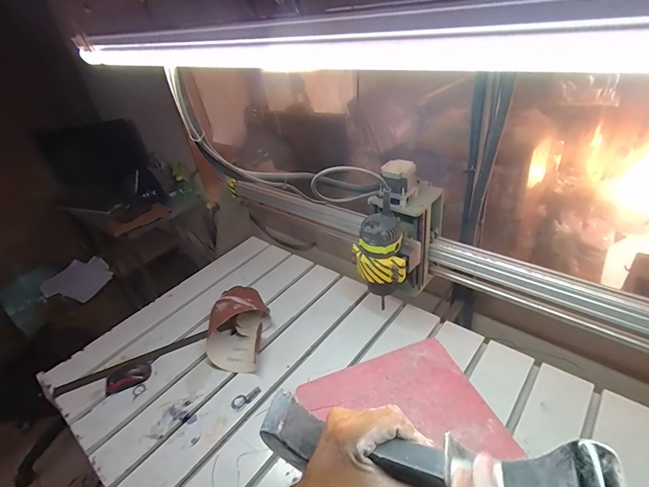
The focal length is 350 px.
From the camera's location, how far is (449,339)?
809 mm

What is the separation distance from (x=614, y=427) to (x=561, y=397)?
0.08 metres

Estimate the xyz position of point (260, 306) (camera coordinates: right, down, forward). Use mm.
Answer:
(-165, 162, 901)

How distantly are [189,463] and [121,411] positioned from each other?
0.22 m

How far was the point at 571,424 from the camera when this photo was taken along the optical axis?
62.9 centimetres

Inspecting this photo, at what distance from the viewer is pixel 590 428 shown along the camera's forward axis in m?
0.62

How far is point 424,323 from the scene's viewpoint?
85.0 centimetres

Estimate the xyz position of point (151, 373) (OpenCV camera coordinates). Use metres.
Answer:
(-0.404, 0.303, 0.821)

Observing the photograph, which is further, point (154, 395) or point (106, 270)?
point (106, 270)

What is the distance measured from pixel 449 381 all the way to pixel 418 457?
0.48 meters

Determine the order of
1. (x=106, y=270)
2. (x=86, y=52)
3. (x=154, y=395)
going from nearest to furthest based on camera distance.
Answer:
1. (x=86, y=52)
2. (x=154, y=395)
3. (x=106, y=270)

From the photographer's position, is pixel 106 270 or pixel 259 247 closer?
pixel 259 247

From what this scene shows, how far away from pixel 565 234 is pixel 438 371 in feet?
1.95

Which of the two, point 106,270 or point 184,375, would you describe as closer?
point 184,375

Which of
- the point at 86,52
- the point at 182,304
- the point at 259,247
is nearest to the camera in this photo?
the point at 86,52

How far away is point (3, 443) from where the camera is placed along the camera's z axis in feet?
4.80

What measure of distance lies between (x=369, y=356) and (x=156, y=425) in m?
0.47

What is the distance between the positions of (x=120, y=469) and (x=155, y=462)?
0.210 feet

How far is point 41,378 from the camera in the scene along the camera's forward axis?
2.869ft

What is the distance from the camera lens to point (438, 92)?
255.3 cm

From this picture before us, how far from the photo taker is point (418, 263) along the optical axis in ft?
2.38

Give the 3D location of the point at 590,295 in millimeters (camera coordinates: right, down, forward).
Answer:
(451, 88, 599)

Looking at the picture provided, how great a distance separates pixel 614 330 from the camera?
0.61 metres
